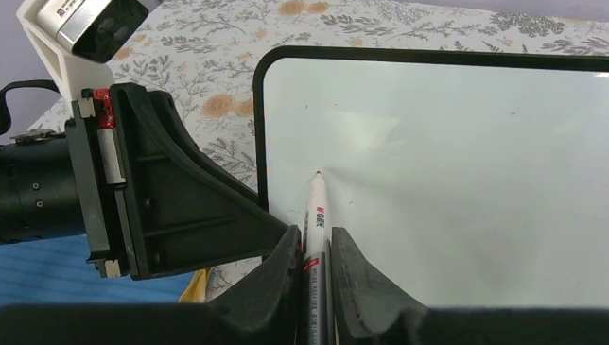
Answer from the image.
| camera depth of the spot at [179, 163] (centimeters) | 21.0 |
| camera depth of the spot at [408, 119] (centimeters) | 18.8 |
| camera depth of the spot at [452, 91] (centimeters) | 17.7 |
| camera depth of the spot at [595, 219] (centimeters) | 16.8 |
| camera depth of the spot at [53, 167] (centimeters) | 20.8 |
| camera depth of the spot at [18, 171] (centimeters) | 20.8 |
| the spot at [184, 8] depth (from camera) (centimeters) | 65.6 |
